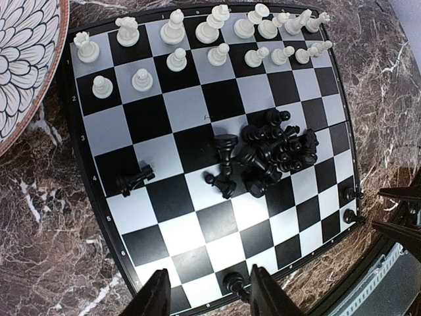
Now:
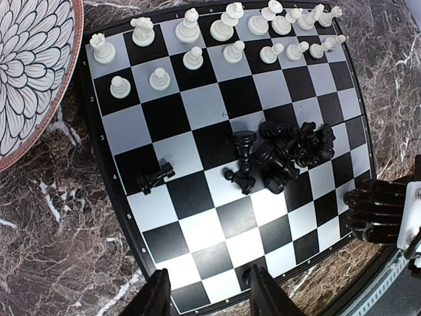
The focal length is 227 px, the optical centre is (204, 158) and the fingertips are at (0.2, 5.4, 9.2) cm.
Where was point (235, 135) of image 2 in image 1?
[217, 139]
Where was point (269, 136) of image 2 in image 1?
[251, 140]
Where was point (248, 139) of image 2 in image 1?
[230, 142]
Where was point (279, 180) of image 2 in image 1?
[261, 184]
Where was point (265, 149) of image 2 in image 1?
[247, 151]
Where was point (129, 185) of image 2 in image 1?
[108, 187]
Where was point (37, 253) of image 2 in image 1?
[17, 254]
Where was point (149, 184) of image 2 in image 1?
[128, 186]
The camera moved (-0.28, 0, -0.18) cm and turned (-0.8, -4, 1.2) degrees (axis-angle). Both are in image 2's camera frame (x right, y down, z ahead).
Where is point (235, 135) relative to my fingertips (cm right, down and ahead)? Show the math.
Match in image 1: (217, 139)
Lens distortion: small
With the camera's turn undone = (217, 139) rotated by (0.8, 4, -1.2) degrees = (233, 135)
Shift in x = 233 - 235 = -2 px, too small to triangulate
Estimated depth ~ 16.7 cm
Right of the camera = (x - centre x) * depth / focal length = (235 - 204) * 16.7 / 227 = 2.3 cm
Down from the camera = (y - centre y) * depth / focal length = (135 - 158) * 16.7 / 227 = -1.7 cm
Offset = (right, down, depth) - fingertips = (2.3, -1.7, 16.7) - (0.2, 5.4, 9.2) = (2.1, -7.1, 7.5) cm
Between the fingers? no
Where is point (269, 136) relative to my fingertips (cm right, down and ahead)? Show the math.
Match in image 1: (251, 140)
Lens distortion: small
With the camera's turn undone = (251, 140) rotated by (0.8, 4, -1.2) degrees = (267, 135)
Shift in x = 267 - 269 = -2 px, too small to triangulate
Estimated depth ~ 17.9 cm
Right of the camera ~ 5.3 cm
Down from the camera ~ -1.8 cm
Offset = (right, down, depth) - fingertips = (5.3, -1.8, 17.9) - (0.2, 5.4, 9.2) = (5.1, -7.2, 8.7) cm
Between the fingers? no
